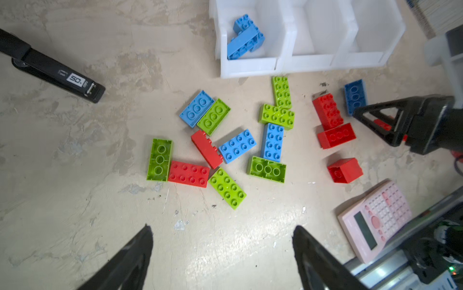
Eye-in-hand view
If a loop walks image rows from top to bottom, which of the blue lego located at [354, 89] or the lime green brick located at [221, 180] does it hit last? the lime green brick
If you counted objects on each side of the photo's vertical midline, which side's count, left or right, would include the blue lego located at [354, 89]? right
Once the picture is given a quarter turn to the left, is the lime green brick located at [221, 180] positioned lower or higher than the blue lego located at [354, 89]? lower
